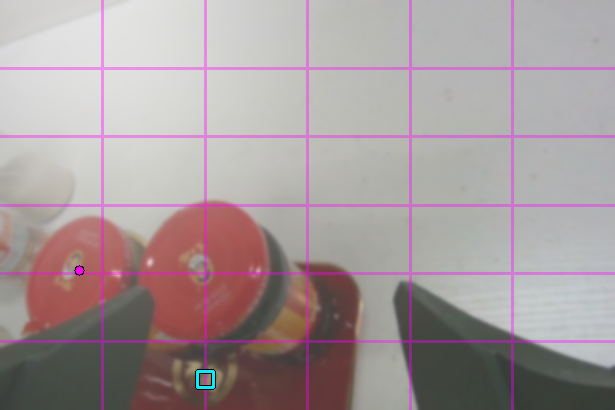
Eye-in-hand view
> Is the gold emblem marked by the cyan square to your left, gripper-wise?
yes
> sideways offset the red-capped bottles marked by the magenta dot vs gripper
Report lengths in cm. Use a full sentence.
The left/right displacement of the red-capped bottles marked by the magenta dot relative to the tool tip is 10.0 cm to the left.
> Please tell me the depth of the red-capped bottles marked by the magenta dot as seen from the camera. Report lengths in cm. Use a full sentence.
The image puts the red-capped bottles marked by the magenta dot at a depth of 21.5 cm.
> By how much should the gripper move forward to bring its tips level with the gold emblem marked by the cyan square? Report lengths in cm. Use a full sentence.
The approach depth from the fingertips to the gold emblem marked by the cyan square is about 4.4 cm.
